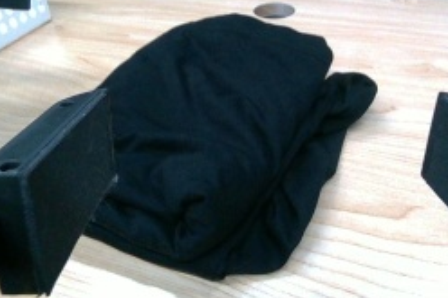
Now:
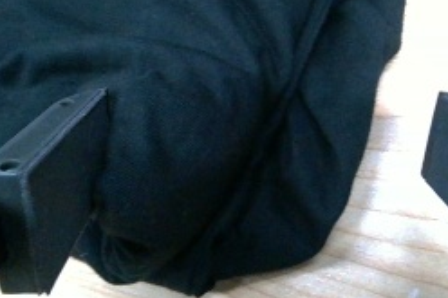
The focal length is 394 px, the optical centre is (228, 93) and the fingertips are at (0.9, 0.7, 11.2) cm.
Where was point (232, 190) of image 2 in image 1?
[241, 225]
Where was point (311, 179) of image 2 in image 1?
[283, 226]
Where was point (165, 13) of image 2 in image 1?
[215, 128]
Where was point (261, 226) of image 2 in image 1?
[253, 249]
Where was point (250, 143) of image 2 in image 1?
[253, 202]
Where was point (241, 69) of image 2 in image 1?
[257, 161]
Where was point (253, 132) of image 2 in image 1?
[257, 196]
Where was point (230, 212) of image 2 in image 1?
[239, 237]
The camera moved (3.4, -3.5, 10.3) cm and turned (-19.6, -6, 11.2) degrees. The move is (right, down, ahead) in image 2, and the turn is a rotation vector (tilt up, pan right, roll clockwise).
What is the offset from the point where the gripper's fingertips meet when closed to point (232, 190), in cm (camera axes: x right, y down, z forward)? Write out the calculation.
In image 1: (241, 225)
Lens distortion: small
Without the rotation = (241, 225) rotated by (19.6, 6, -11.2) degrees = (293, 78)
Parallax in y = 78 - 190 = -112 px
Pixels from centre = 78 - 93 = -15 px
Depth = (focal length * move down - pixels from centre * move ahead) / parallax = (394 * (-3.5) - (-15) * 10.3) / (-112) = (-1379 - (-154.5)) / (-112) = -1224.5 / (-112) = 10.9 cm
Right of the camera = (x - centre x) * depth / focal length = (232 - 228) * 10.9 / 394 = 0.1 cm
Down from the camera = (y - centre y) * depth / focal length = (190 - 93) * 10.9 / 394 = 2.7 cm
From the fingertips = (right, down, depth) - fingertips = (0.1, 2.7, 10.9) - (0.9, 0.7, 11.2) = (-0.8, 2.0, -0.3) cm
If I closed now, would that point be between the fingertips? no
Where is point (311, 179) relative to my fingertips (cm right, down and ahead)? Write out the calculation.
In image 1: (283, 226)
Lens distortion: small
Without the rotation = (283, 226) rotated by (19.6, 6, -11.2) degrees = (334, 72)
Parallax in y = 72 - 179 = -107 px
Pixels from centre = 72 - 93 = -21 px
Depth = (focal length * move down - pixels from centre * move ahead) / parallax = (394 * (-3.5) - (-21) * 10.3) / (-107) = (-1379 - (-216.3)) / (-107) = -1162.7 / (-107) = 10.9 cm
Right of the camera = (x - centre x) * depth / focal length = (311 - 228) * 10.9 / 394 = 2.3 cm
Down from the camera = (y - centre y) * depth / focal length = (179 - 93) * 10.9 / 394 = 2.4 cm
From the fingertips = (right, down, depth) - fingertips = (2.3, 2.4, 10.9) - (0.9, 0.7, 11.2) = (1.4, 1.7, -0.3) cm
If I closed now, would that point be between the fingertips? maybe
